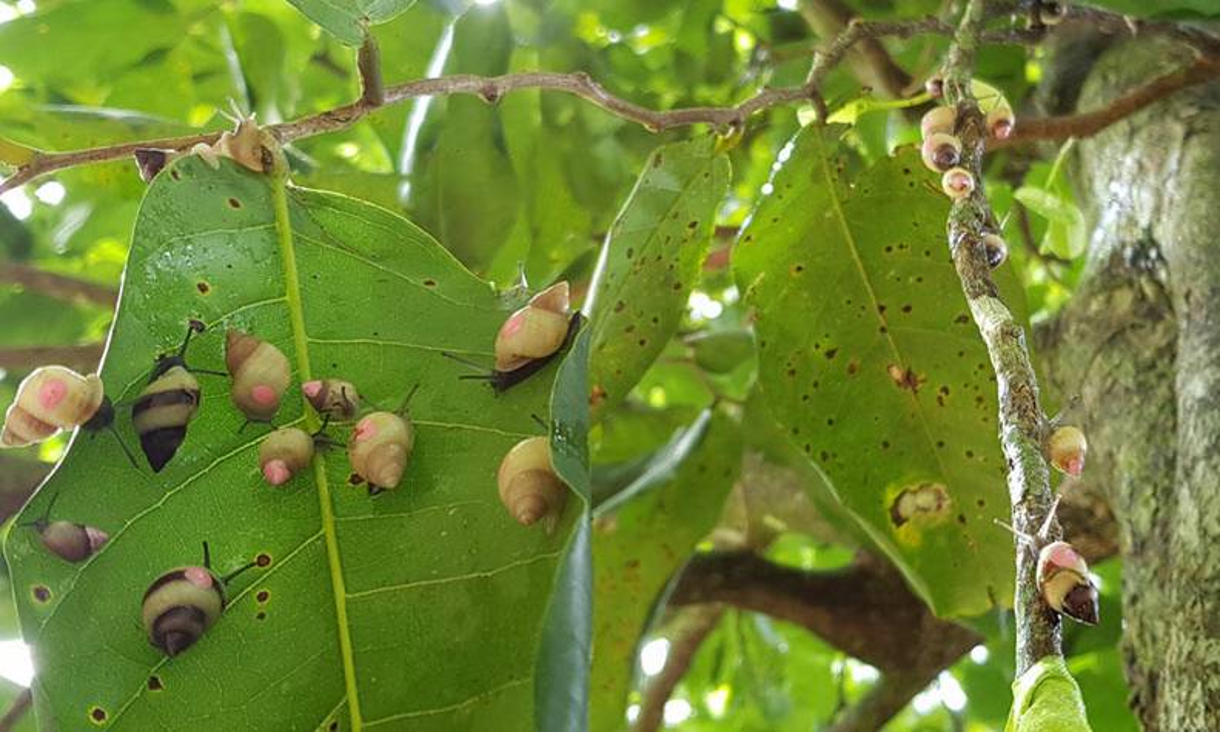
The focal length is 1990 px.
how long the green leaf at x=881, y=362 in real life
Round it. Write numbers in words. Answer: twelve centimetres
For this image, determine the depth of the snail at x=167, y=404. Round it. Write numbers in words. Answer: thirty-seven centimetres
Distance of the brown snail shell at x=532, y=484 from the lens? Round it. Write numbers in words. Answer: thirty-seven centimetres
